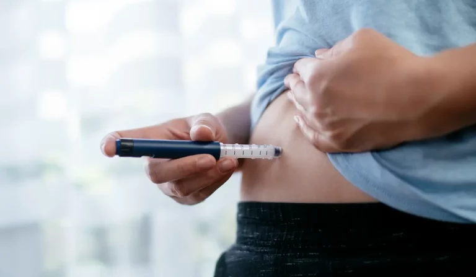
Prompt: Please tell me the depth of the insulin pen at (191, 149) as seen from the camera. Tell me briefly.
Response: 23 inches, roughly.

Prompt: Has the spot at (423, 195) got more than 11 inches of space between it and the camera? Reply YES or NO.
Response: YES

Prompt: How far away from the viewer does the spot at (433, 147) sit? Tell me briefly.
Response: 21 inches or so.

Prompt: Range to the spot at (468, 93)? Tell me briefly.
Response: Around 20 inches.

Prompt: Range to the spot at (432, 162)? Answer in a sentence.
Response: It's 21 inches away.

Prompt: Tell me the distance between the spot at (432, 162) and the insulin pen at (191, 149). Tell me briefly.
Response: About 8 inches.

